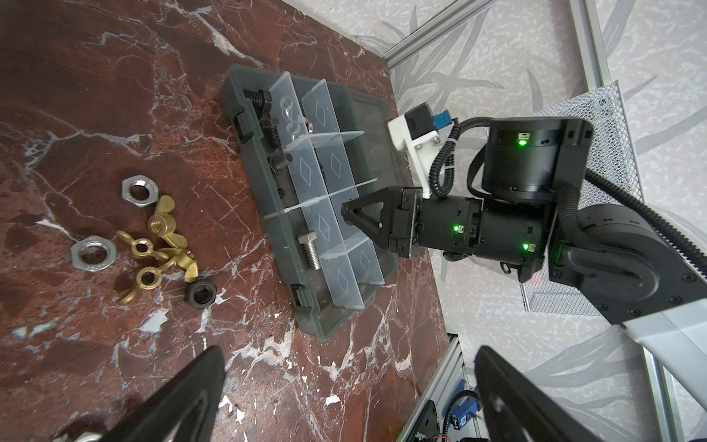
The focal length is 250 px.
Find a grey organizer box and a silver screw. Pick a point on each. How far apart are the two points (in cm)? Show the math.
Grey organizer box: at (332, 292), depth: about 35.2 cm
Silver screw: at (305, 238), depth: about 31.9 cm
Offset in the image plane: about 8.0 cm
Depth offset = 35.2 - 31.9 = 3.3 cm
Straight-line distance = sqrt(offset in the image plane^2 + depth offset^2) = sqrt(8.0^2 + 3.3^2) = 8.7 cm
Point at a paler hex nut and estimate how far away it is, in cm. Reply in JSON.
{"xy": [138, 180], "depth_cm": 20.9}
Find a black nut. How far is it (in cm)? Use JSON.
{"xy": [200, 297], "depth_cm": 23.8}
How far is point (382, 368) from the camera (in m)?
0.430
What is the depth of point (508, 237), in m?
0.223
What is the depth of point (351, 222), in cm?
31.0
